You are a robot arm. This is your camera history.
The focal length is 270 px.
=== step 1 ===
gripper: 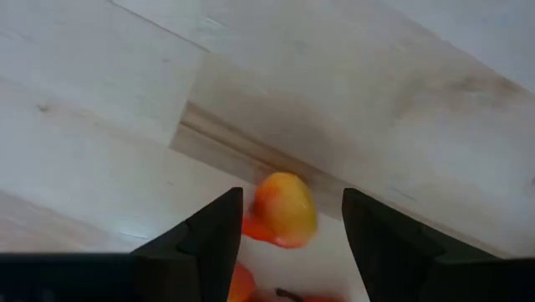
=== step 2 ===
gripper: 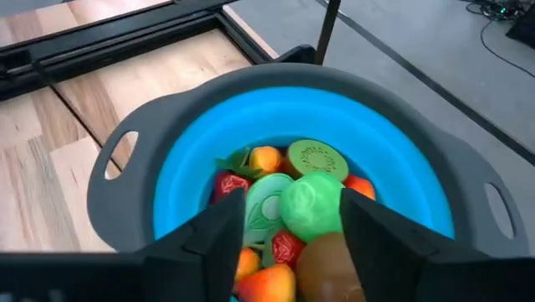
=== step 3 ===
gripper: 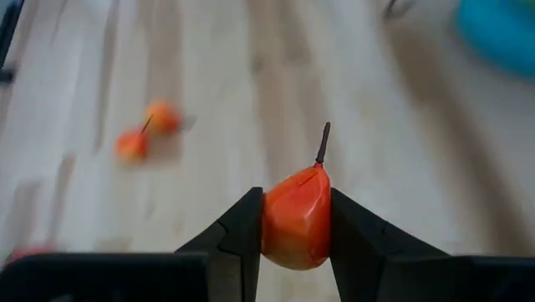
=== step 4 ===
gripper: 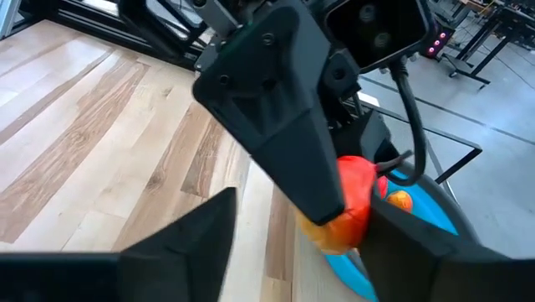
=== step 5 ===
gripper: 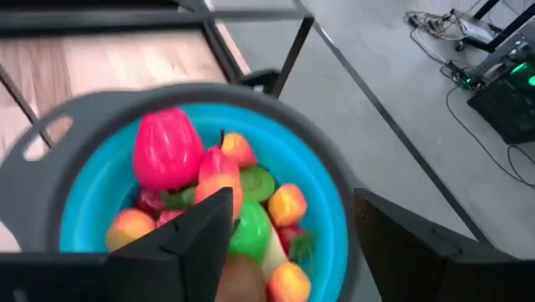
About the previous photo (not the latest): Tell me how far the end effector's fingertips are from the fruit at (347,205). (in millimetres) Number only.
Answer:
25
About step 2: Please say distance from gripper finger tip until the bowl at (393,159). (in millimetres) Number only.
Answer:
125
